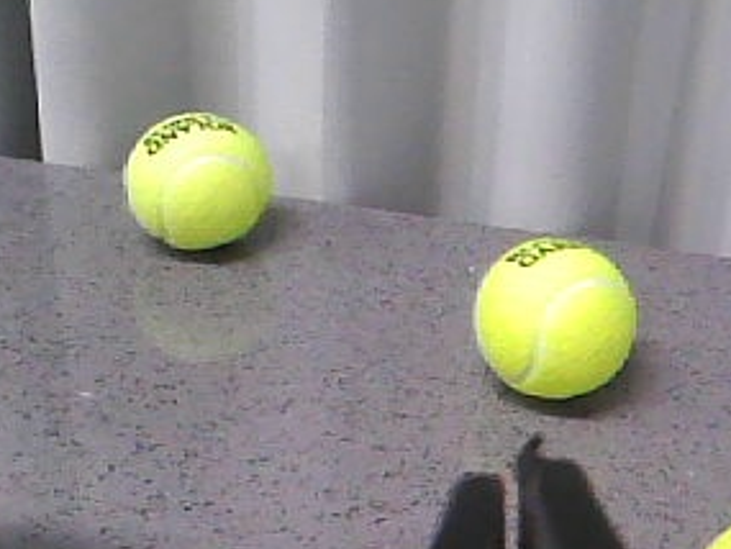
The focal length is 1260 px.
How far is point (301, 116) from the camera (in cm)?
67.5
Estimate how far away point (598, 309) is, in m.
0.504
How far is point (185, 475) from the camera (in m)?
0.472
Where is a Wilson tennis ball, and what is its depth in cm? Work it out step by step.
Location: (201, 170)
Edge pixels: (126, 182), (270, 182)
Size in the image = 270 - 126 = 144 px
Actual size: about 6.7 cm
Depth = focal length * actual size / size in the image = 1260 * 6.7 / 144 = 58.6 cm
